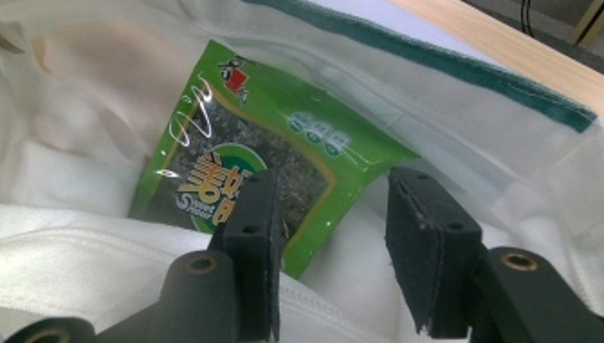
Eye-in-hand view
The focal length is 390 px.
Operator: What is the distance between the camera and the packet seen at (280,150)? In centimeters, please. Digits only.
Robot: 17.7
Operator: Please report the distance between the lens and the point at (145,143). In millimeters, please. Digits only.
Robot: 221
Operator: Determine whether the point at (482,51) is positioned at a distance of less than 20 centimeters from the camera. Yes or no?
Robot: No
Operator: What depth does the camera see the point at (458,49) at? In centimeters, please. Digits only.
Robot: 33.4
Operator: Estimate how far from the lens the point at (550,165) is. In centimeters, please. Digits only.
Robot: 12.3
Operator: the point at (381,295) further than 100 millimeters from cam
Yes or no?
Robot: Yes
